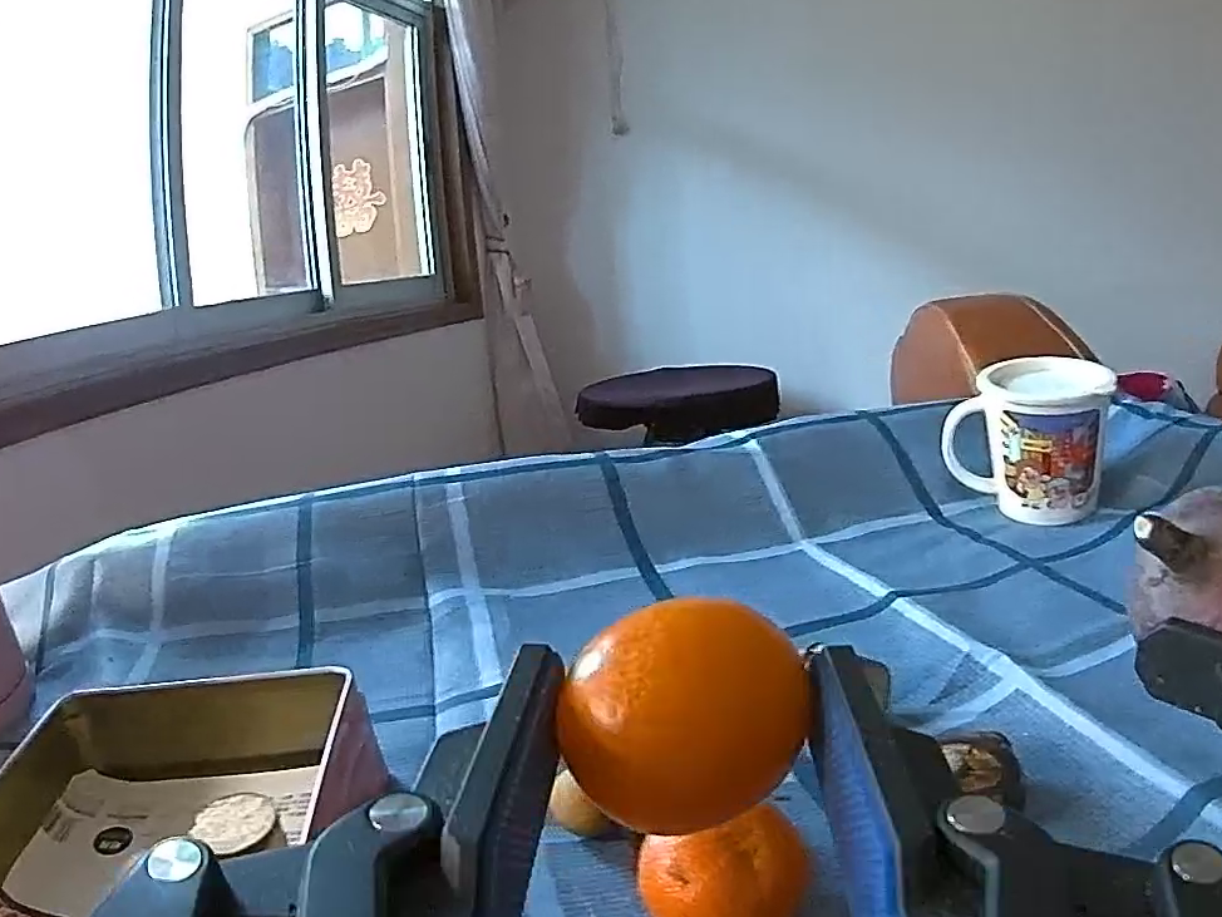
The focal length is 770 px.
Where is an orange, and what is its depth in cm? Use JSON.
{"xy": [681, 720], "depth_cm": 10.0}
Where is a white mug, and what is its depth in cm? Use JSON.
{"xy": [1044, 409], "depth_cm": 44.7}
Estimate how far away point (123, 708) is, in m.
0.255
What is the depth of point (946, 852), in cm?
7.3
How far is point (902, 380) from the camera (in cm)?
201.1
